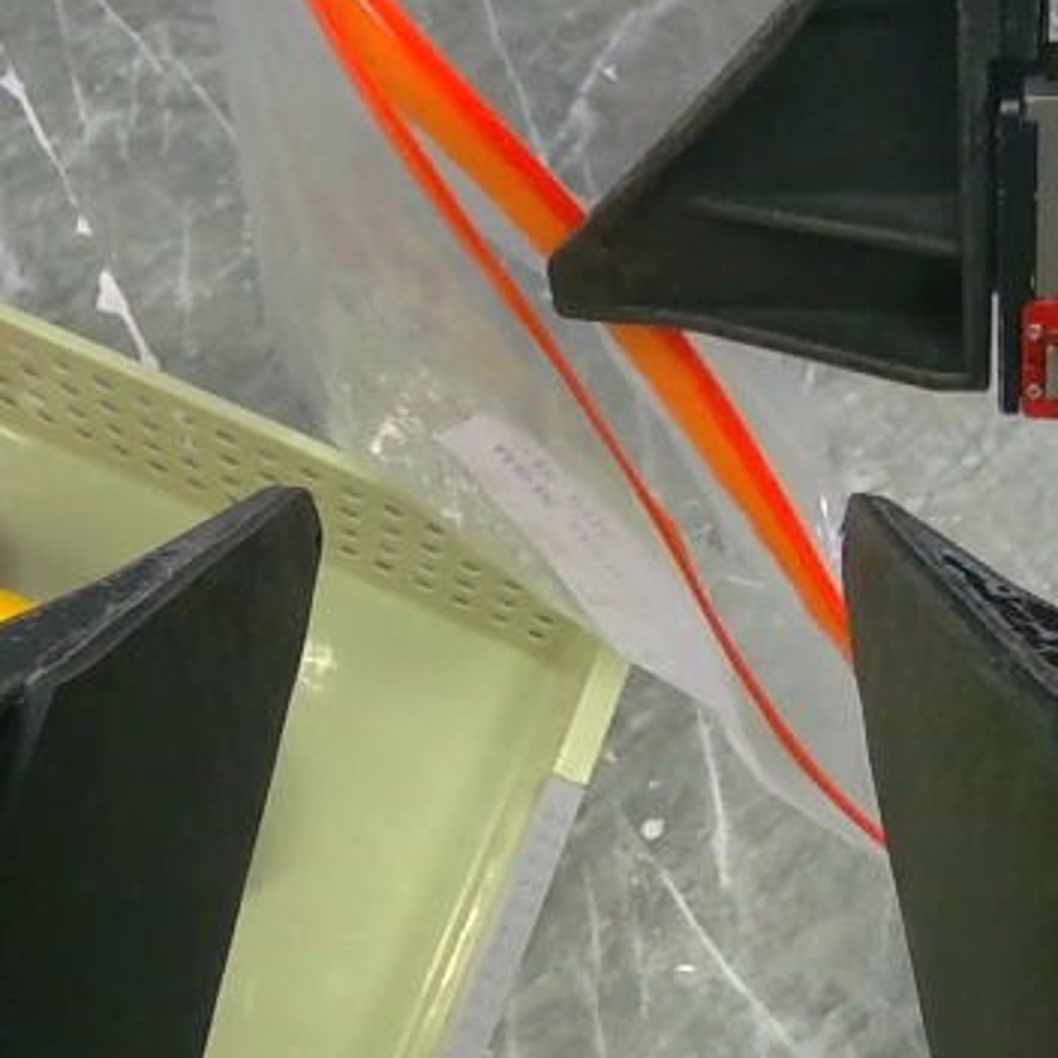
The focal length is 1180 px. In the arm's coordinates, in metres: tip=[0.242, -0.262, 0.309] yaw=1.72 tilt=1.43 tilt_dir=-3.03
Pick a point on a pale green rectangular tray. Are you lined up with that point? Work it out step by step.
Pale green rectangular tray: pixel (455, 701)
Spot straight below the gripper: (419, 885)
Error right in the image ≈ 0.007 m
Error up in the image ≈ 0.063 m
Image right, in the arm's axes = (cos(yaw), sin(yaw)) = (cos(1.72), sin(1.72)) = (-0.149, 0.989)
Image up, in the arm's axes = (-sin(yaw), cos(yaw)) = (-0.989, -0.149)
Move = error right · image right + error up · image up = 0.007 · (-0.149, 0.989) + 0.063 · (-0.989, -0.149) = (-0.063, -0.002) m
Goal = tip + move = (0.242, -0.262) + (-0.063, -0.002) = (0.179, -0.264) m
Distance to move = √((-0.063)² + (-0.002)²) = 0.063 m
Lined up (within 0.02 m)? 0.063 ≥ 0.02, so no
